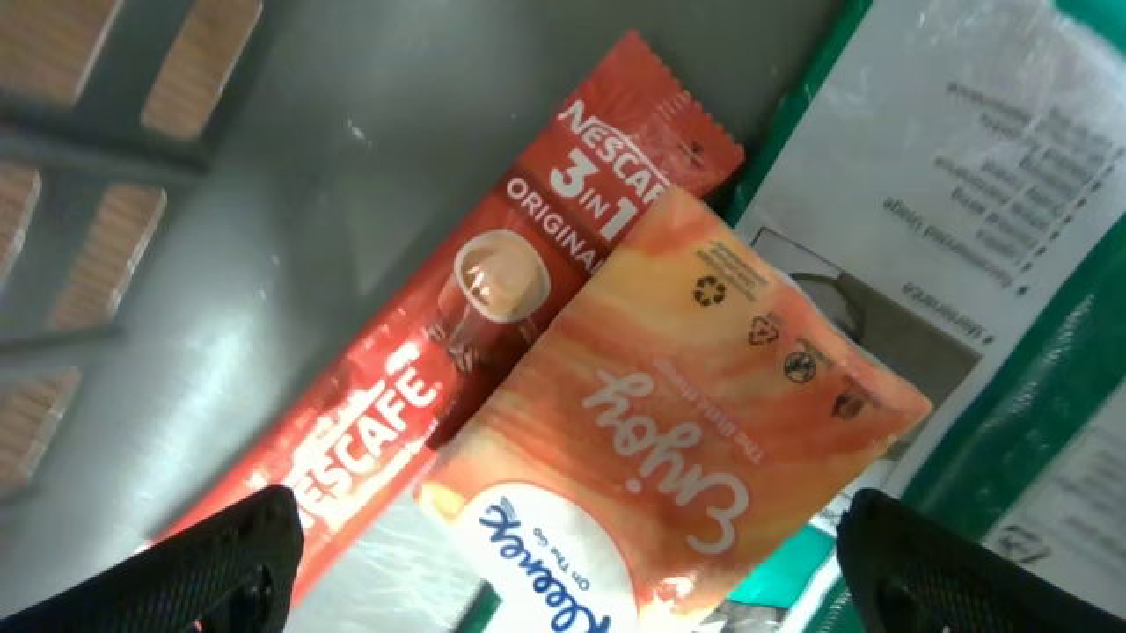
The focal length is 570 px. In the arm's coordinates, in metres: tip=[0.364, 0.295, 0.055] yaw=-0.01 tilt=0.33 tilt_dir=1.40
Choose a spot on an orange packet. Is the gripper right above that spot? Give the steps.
Orange packet: pixel (690, 414)
Where the gripper would land: (562, 512)
Offset right in the picture: about 0.021 m
Offset up in the picture: about 0.018 m
Picture right, in the arm's axes = (cos(yaw), sin(yaw)) = (cos(-0.01), sin(-0.01)) = (1.000, -0.010)
Picture up, in the arm's axes = (-sin(yaw), cos(yaw)) = (0.010, 1.000)
Move = offset right * picture right + offset up * picture up = 0.021 * (1.000, -0.010) + 0.018 * (0.010, 1.000) = (0.021, 0.018) m
Target = tip + move = (0.364, 0.295) + (0.021, 0.018) = (0.385, 0.313) m
Distance to move = sqrt(0.021^2 + 0.018^2) = 0.028 m
Lined up (within 0.02 m)? 0.028 >= 0.02, so no
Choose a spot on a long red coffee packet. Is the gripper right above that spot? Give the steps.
Long red coffee packet: pixel (630, 141)
Where the gripper would land: (562, 512)
Offset right in the picture: about 0.012 m
Offset up in the picture: about 0.065 m
Picture right, in the arm's axes = (cos(yaw), sin(yaw)) = (cos(-0.01), sin(-0.01)) = (1.000, -0.010)
Picture up, in the arm's axes = (-sin(yaw), cos(yaw)) = (0.010, 1.000)
Move = offset right * picture right + offset up * picture up = 0.012 * (1.000, -0.010) + 0.065 * (0.010, 1.000) = (0.013, 0.065) m
Target = tip + move = (0.364, 0.295) + (0.013, 0.065) = (0.377, 0.360) m
Distance to move = sqrt(0.013^2 + 0.065^2) = 0.066 m
Lined up (within 0.02 m)? 0.066 >= 0.02, so no
